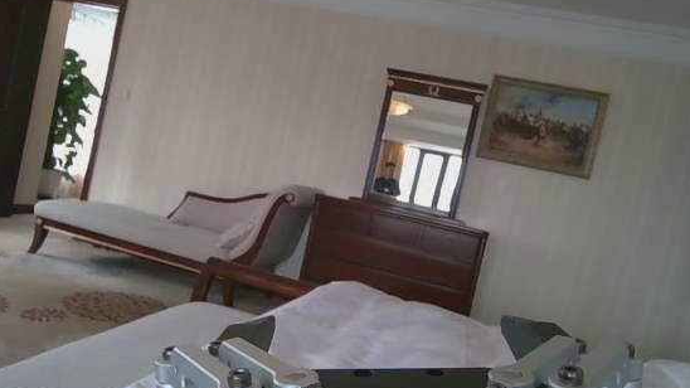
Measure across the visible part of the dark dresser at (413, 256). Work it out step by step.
Real size ≈ 112.0 cm
Endpoints: (308, 234), (478, 271)
Apparent size = √((478 - 308)² + (271 - 234)²) = 174 px
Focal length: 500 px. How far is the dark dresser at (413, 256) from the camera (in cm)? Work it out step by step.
Distance = focal length × real size / apparent size = 500 × 112.0 / 174 = 321.8 cm
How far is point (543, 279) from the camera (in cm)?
347.2
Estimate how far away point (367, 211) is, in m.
3.234
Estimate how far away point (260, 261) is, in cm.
316.3
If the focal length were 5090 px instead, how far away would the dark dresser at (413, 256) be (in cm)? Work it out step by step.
Distance = focal length × real size / apparent size = 5090 × 112.0 / 174 = 3276.3 cm
